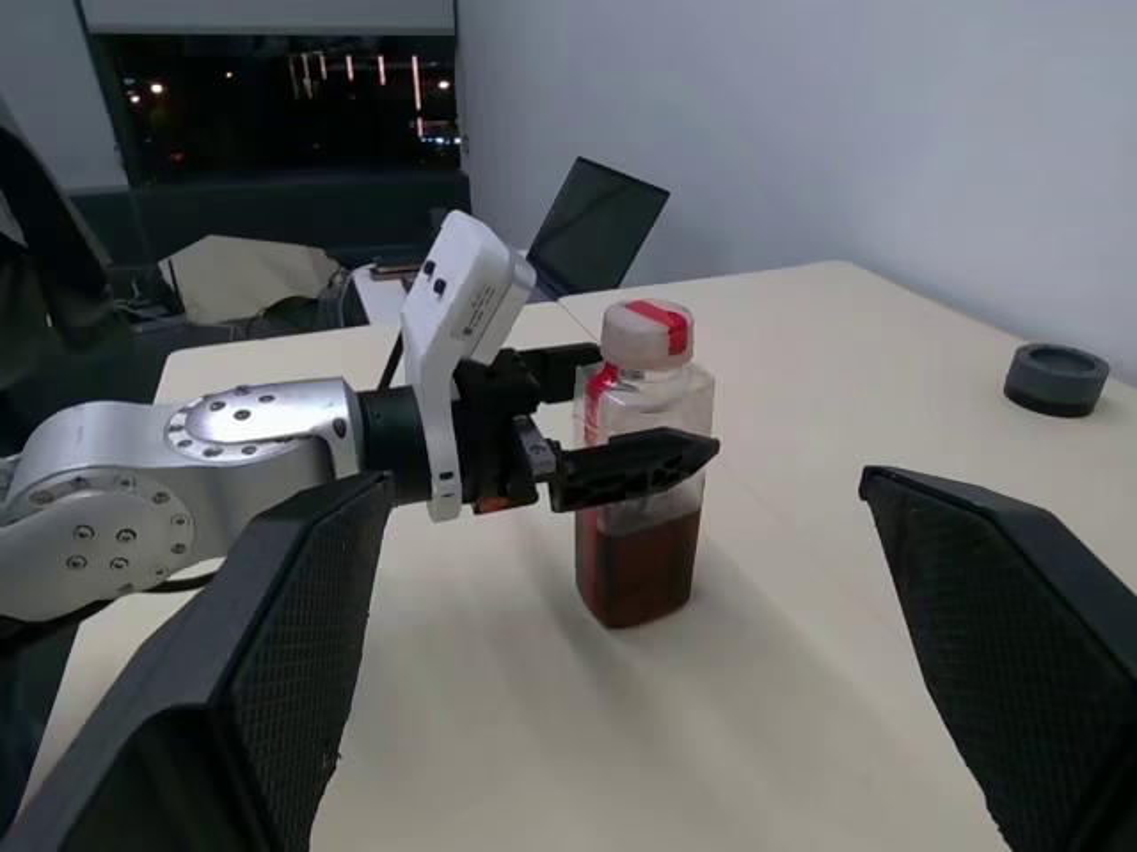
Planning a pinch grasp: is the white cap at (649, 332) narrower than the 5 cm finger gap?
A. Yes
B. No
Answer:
A.
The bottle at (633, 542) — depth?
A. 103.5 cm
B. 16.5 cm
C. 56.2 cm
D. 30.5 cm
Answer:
D.
